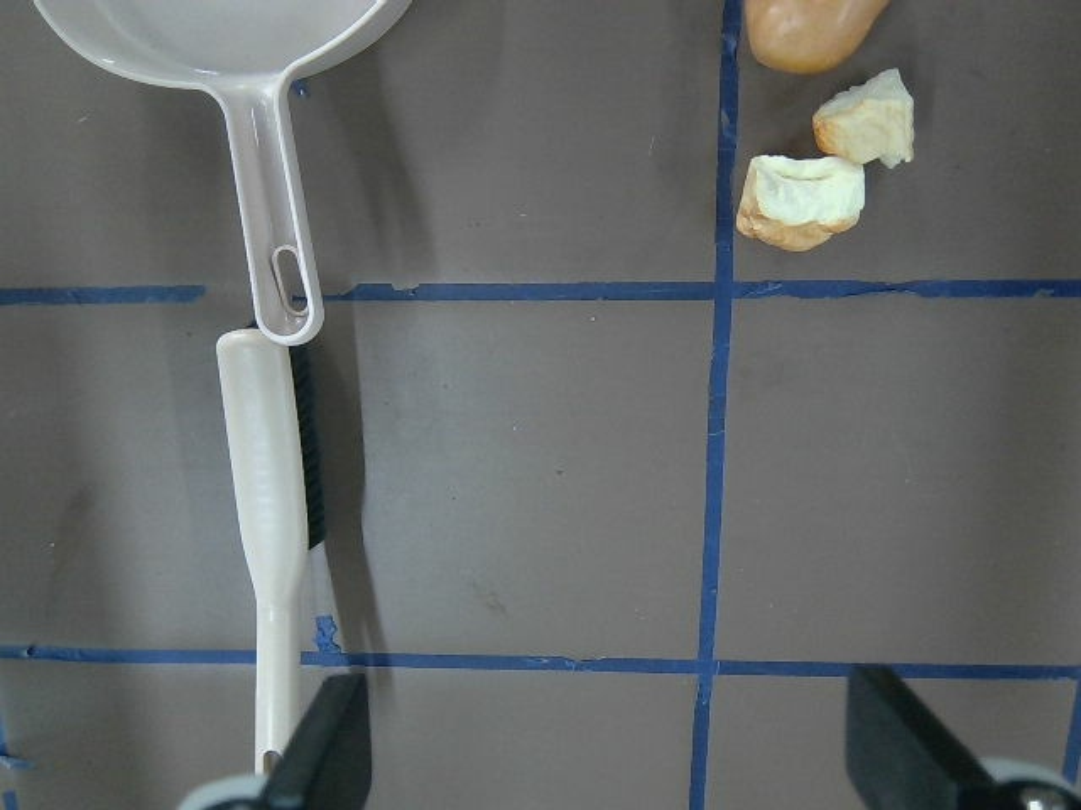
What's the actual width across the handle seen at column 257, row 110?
28 mm.
